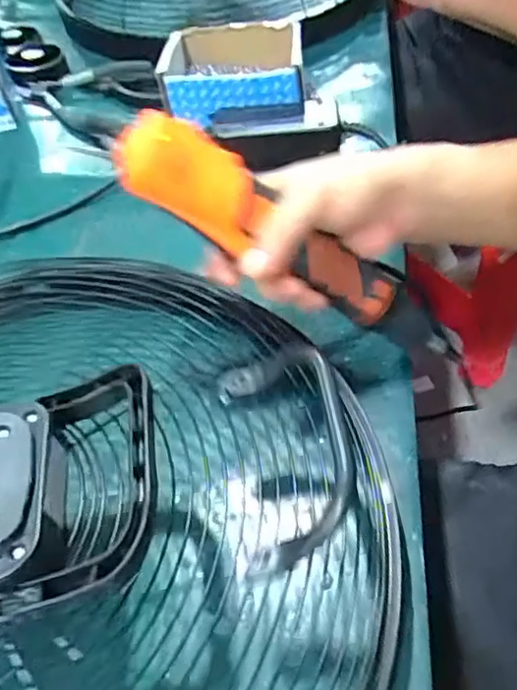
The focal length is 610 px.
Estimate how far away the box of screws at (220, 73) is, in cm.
63.1
